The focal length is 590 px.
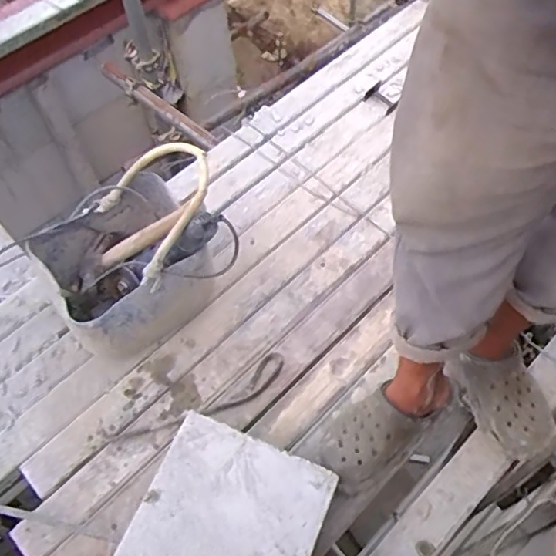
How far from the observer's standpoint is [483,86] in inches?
21.11

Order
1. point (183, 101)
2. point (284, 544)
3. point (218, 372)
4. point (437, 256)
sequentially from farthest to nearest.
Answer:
point (183, 101)
point (218, 372)
point (284, 544)
point (437, 256)

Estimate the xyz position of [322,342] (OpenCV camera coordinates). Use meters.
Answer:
(0.089, 0.129, 1.173)

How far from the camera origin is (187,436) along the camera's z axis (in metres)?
0.955

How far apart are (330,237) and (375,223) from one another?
10.8cm

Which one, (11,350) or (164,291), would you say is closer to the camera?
(164,291)

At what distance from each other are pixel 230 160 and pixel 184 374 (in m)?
0.571

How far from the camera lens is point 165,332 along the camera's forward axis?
1184 millimetres

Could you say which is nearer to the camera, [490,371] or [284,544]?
[284,544]

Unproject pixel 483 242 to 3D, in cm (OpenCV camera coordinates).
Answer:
(26.1, -4.5, 74.8)

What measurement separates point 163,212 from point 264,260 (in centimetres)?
25.2

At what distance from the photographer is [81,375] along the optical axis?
116.6cm

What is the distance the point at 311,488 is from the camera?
3.012 ft

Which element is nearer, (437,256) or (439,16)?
(439,16)

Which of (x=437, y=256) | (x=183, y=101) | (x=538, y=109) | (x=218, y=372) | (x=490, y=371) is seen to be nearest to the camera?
(x=538, y=109)

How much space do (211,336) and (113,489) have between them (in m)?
0.335

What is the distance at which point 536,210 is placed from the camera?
676 mm

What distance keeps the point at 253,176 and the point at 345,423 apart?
0.661m

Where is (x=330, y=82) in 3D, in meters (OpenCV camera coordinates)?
(0.142, -0.530, 1.586)

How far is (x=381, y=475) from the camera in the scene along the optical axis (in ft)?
3.282

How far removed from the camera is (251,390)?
3.682 feet

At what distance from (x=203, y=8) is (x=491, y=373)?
2039 mm

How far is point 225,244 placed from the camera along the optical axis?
1.299 meters
